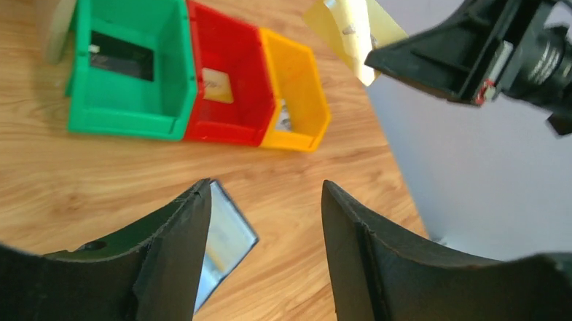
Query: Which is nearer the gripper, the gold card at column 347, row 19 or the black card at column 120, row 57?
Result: gold card
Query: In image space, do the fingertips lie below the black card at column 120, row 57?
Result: yes
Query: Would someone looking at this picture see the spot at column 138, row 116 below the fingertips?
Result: no
